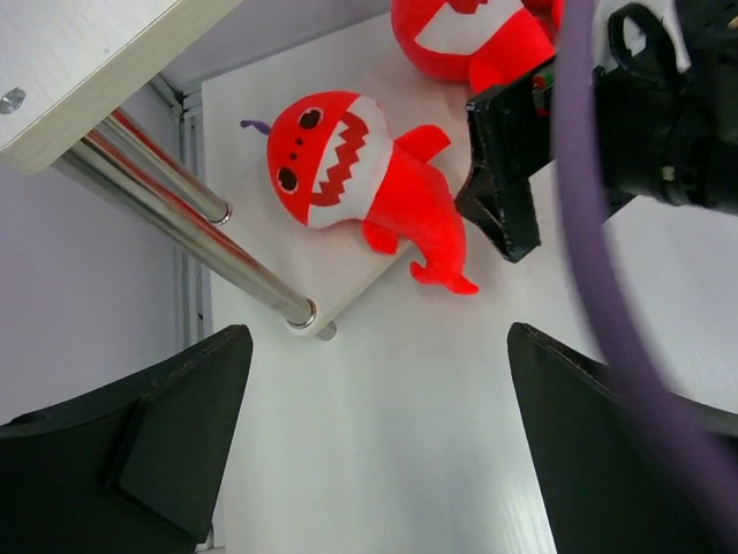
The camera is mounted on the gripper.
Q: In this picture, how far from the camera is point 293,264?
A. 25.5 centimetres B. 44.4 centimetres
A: B
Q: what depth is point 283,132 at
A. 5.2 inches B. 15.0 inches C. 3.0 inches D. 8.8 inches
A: B
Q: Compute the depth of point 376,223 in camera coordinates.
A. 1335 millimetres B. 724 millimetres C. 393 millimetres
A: C
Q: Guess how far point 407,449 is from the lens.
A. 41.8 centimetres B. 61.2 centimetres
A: A
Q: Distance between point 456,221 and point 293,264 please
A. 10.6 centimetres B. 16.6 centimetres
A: B
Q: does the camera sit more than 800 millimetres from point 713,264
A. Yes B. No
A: B
